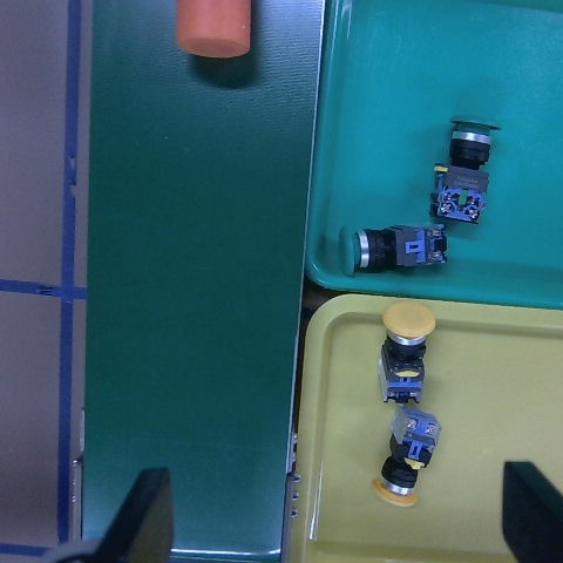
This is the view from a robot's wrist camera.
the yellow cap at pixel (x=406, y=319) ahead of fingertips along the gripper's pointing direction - 9.5 inches
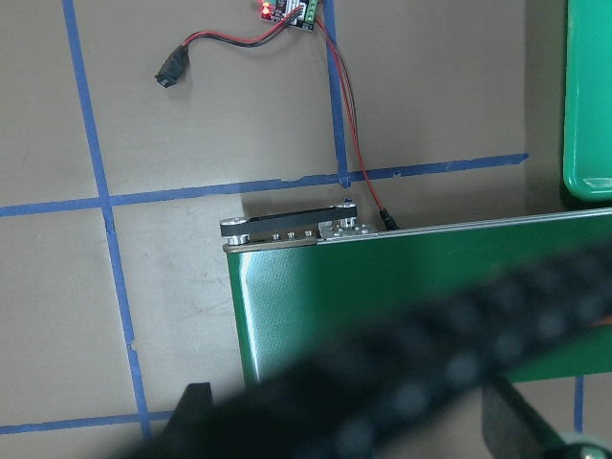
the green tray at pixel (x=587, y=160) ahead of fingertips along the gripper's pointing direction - 11.4 inches
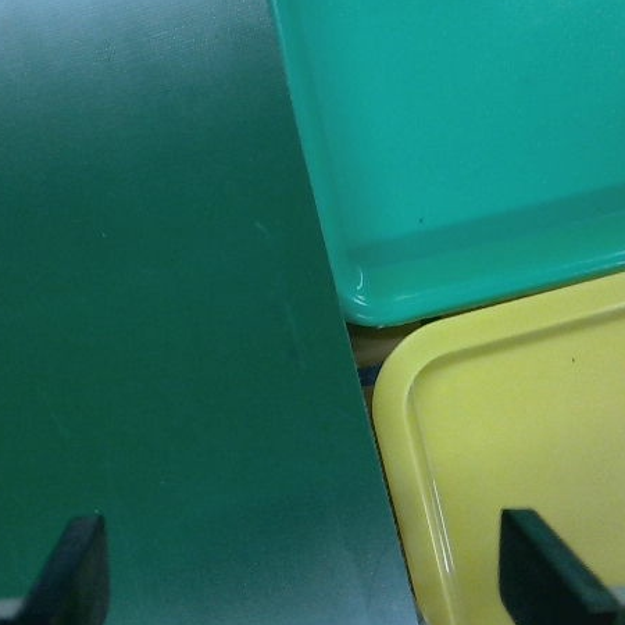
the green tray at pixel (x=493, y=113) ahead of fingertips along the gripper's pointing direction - 5.3 inches
